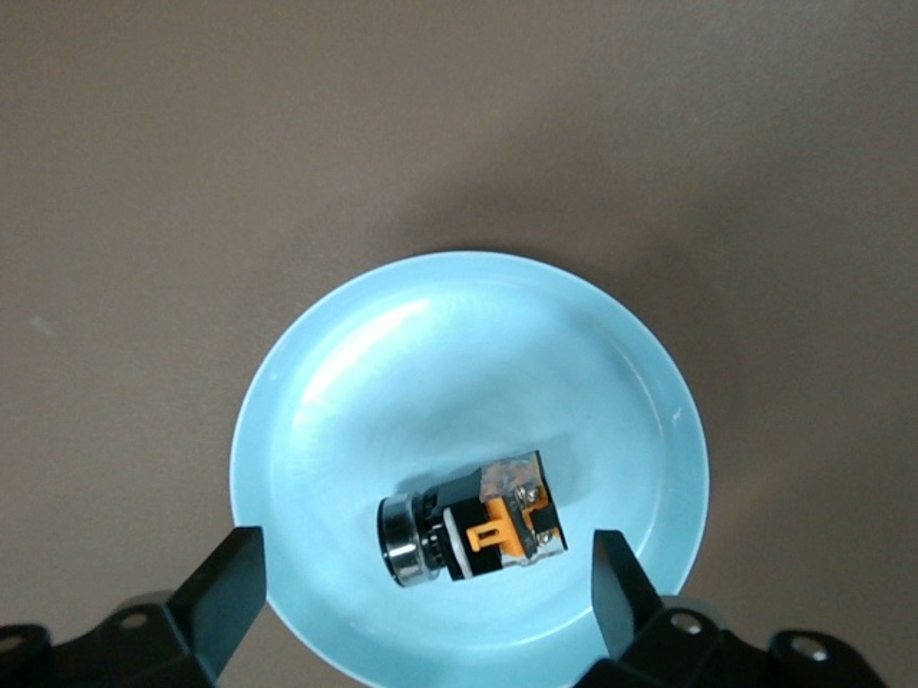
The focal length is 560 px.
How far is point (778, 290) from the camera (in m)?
0.220
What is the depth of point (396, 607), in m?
0.238
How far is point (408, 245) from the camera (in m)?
0.221
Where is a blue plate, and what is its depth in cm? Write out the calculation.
Position in the image: (445, 364)
Opposite edges: (231, 470), (706, 470)
Size in the image = 706 - 231 = 475 px
Actual size ≈ 18.3 cm
Distance = focal length × actual size / size in the image = 560 × 18.3 / 475 = 21.6 cm
